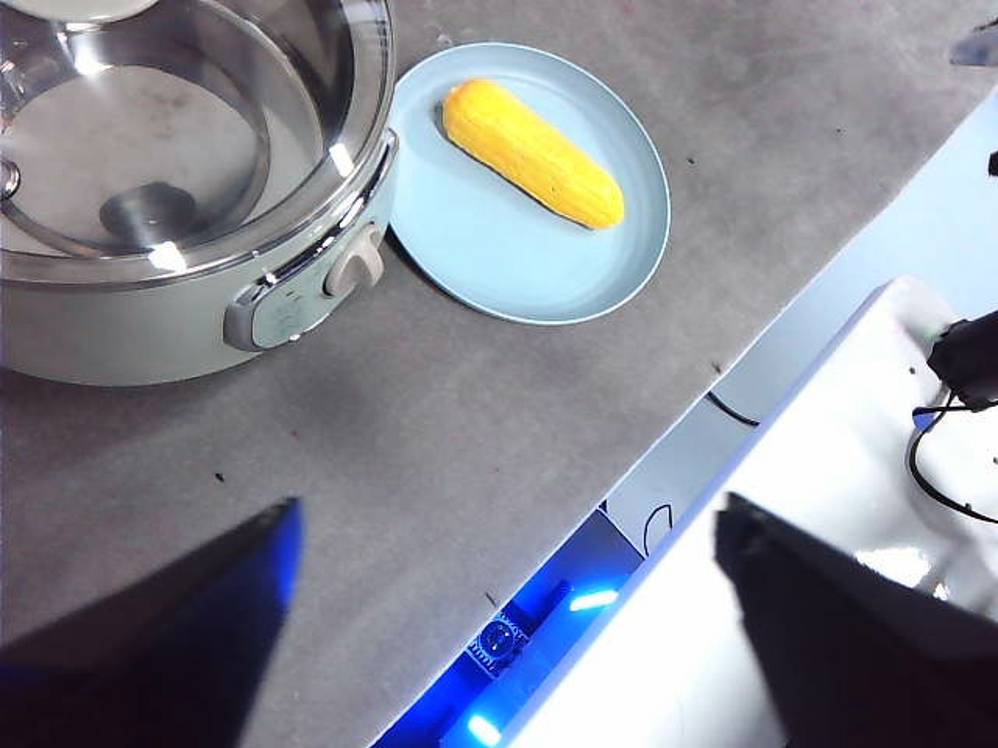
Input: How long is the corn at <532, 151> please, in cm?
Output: about 13.7 centimeters
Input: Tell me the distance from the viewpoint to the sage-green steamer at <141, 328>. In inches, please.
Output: about 11.2 inches
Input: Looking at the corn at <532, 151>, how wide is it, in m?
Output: about 0.046 meters
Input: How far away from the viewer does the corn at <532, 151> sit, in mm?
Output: about 450 millimeters
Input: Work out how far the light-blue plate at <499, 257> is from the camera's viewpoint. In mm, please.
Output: about 450 millimeters
